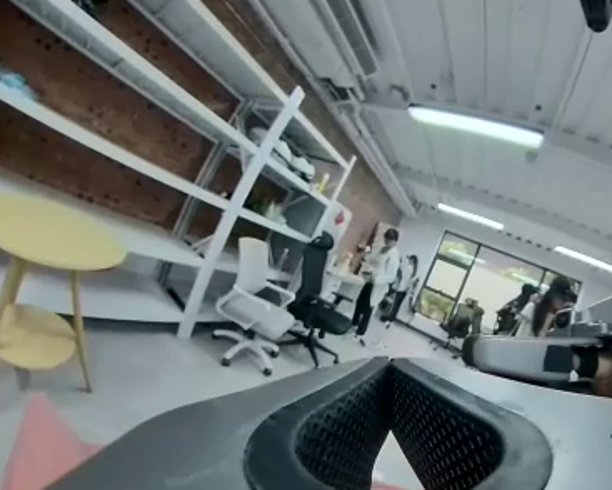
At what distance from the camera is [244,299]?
5.858 feet

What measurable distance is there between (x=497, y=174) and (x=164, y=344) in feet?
12.790

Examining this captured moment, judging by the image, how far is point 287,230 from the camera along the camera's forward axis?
222.1 centimetres

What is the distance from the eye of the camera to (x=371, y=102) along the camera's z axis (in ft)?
8.229

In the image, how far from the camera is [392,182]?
402.4 cm

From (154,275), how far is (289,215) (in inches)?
54.39

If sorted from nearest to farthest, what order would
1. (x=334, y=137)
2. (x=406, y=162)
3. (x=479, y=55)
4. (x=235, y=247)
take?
(x=479, y=55)
(x=235, y=247)
(x=334, y=137)
(x=406, y=162)

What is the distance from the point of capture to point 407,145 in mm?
3319

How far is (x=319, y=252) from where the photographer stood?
2446mm

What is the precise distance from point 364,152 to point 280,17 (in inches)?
82.22

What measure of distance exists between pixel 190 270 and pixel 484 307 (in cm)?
536.9

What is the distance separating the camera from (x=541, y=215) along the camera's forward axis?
2667 millimetres

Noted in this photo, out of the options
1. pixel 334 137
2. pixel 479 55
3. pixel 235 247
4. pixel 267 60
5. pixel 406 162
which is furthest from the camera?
pixel 406 162

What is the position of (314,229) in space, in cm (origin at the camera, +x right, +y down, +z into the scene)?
(7.7, -15.4, 248.6)

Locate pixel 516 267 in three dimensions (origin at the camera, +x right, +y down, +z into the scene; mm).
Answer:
(4449, 550, 4188)

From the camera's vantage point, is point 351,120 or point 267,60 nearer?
point 267,60

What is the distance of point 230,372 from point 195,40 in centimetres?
215.1

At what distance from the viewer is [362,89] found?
2.555m

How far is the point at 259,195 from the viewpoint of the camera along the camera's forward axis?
258.5 cm

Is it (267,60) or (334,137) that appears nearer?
(267,60)

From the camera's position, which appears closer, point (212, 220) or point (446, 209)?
point (212, 220)

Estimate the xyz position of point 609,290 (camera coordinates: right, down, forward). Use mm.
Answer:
(6112, 1102, 2779)

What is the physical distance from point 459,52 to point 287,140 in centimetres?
175.1
